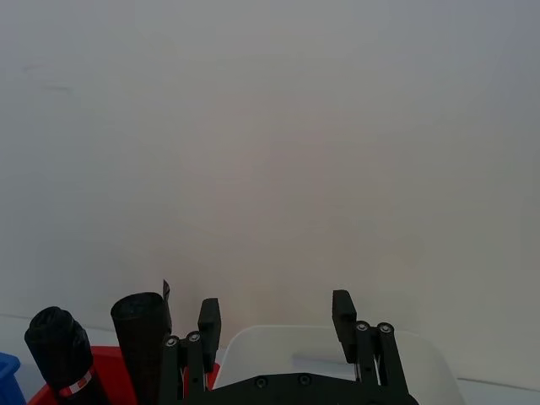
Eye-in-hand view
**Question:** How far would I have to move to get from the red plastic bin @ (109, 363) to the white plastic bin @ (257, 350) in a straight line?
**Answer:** 17.4 centimetres

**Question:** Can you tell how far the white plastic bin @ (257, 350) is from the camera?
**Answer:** 33.5 centimetres

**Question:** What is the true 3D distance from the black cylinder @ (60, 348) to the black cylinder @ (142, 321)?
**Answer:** 7.7 centimetres

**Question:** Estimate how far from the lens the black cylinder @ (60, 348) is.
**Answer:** 28.9 centimetres

